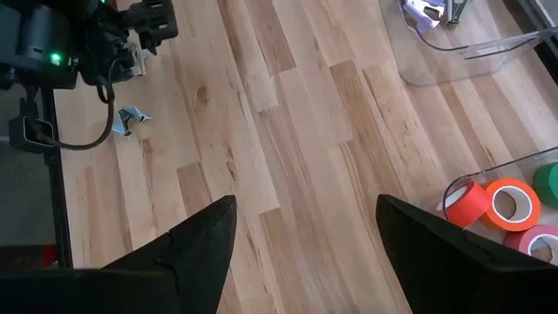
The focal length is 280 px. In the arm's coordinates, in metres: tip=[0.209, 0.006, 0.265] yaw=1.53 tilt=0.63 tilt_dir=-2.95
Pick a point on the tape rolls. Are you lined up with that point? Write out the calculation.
Tape rolls: at (506, 205)
Where the gripper would land, going straight down: (328, 223)
Gap right in the picture ≈ 0.221 m
Gap up in the picture ≈ 0.020 m
Picture right, in the arm's axes = (cos(yaw), sin(yaw)) = (cos(1.53), sin(1.53)) = (0.041, 0.999)
Picture up, in the arm's axes = (-sin(yaw), cos(yaw)) = (-0.999, 0.041)
Move = gap right · picture right + gap up · picture up = 0.221 · (0.041, 0.999) + 0.020 · (-0.999, 0.041) = (-0.011, 0.222) m
Target = tip + move = (0.209, 0.006) + (-0.011, 0.222) = (0.198, 0.228) m
Distance to move = √((-0.011)² + 0.222²) = 0.222 m
Lined up (within 0.02 m)? 0.222 ≥ 0.02, so no
